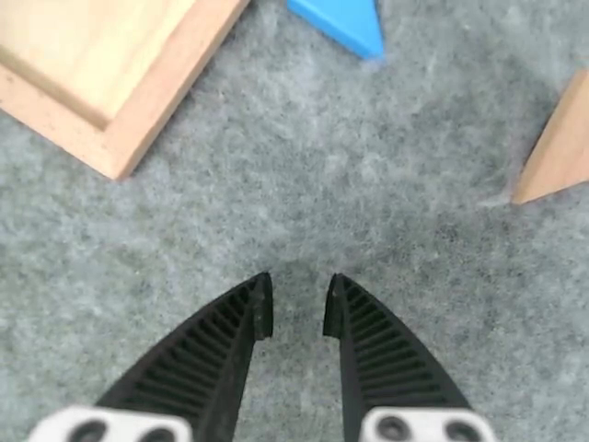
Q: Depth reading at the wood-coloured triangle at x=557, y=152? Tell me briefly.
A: 135 millimetres from the camera.
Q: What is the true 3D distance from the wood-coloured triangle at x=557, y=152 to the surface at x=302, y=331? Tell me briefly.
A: About 101 millimetres.
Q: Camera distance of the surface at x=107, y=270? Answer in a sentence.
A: The surface at x=107, y=270 sits about 128 millimetres away.
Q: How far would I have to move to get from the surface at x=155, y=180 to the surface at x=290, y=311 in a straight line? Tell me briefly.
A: Close to 60 millimetres.
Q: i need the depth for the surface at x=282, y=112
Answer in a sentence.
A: I'd estimate 132 millimetres.
